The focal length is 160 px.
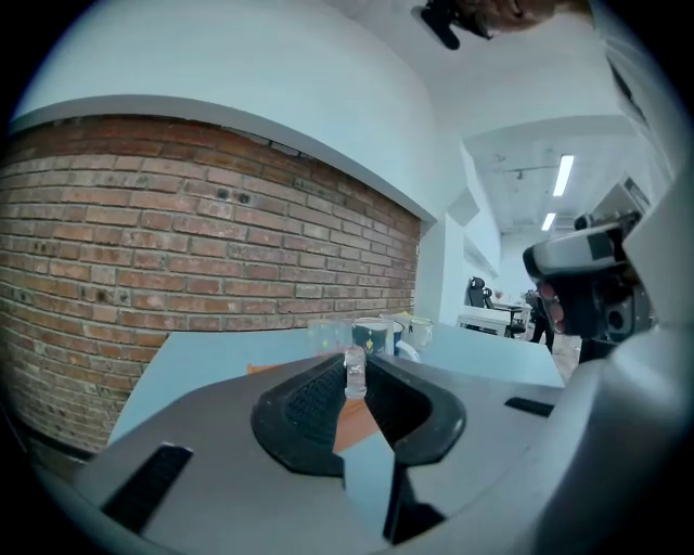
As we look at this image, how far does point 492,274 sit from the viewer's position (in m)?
3.33

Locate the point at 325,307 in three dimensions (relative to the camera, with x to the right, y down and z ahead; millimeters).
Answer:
(-101, 128, 665)

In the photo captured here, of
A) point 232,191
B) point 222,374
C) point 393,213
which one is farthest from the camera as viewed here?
point 393,213

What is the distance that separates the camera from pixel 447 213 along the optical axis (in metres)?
0.97

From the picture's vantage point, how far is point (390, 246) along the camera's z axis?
0.90m

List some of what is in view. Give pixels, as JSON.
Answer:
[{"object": "glass", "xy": [373, 336]}]

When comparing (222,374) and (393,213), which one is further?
(393,213)

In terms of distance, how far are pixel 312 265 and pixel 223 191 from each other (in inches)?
15.75

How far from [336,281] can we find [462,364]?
0.54 meters

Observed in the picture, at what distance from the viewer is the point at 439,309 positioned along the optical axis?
3.109 feet

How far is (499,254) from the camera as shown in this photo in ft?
11.69

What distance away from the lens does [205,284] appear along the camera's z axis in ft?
1.31

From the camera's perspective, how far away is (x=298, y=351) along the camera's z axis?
1.389ft

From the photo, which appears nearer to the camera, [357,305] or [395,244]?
[357,305]

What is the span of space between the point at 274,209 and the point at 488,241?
3.23 m

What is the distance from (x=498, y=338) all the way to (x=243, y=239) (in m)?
1.10

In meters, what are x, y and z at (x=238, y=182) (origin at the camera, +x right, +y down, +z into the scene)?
(-0.365, -0.305, 0.429)

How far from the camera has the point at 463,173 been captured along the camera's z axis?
839 millimetres
